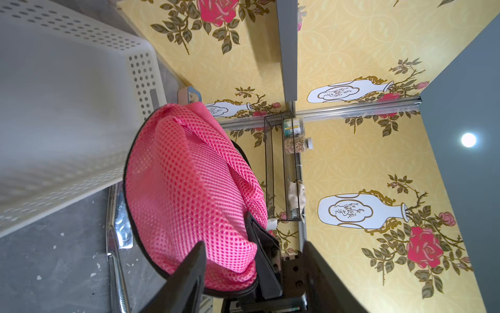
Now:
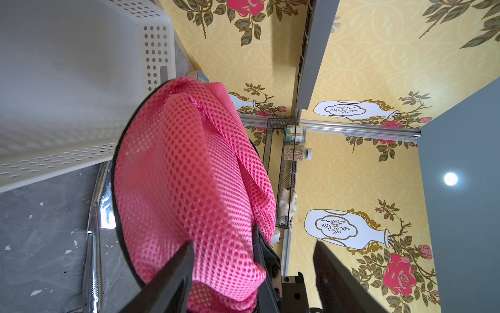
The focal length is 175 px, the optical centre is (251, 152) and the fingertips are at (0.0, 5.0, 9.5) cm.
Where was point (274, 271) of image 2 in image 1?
[273, 252]
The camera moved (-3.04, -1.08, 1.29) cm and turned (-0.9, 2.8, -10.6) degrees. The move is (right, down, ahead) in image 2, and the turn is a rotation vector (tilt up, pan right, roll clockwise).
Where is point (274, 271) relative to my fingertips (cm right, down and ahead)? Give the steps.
Match in image 1: (273, 252)
Lens distortion: small
Without the rotation = (273, 252) rotated by (0.9, -2.8, 10.6) degrees = (246, 250)
Shift in x = 246 - 274 = -28 px
Pixels from centre = 246 - 251 = -5 px
Depth = (focal length * move right - pixels from centre * move ahead) / shift = (175 * (-3.04) - (-5) * 1.29) / (-28) = (-532 - (-6.45)) / (-28) = -525.55 / (-28) = 18.8 cm
Right of the camera ≈ 2.5 cm
Down from the camera ≈ 12.1 cm
From the fingertips = (right, down, depth) - fingertips = (2.5, 12.1, 18.8) - (0.0, 5.0, 9.5) = (2.5, 7.1, 9.3) cm
Between the fingers? no
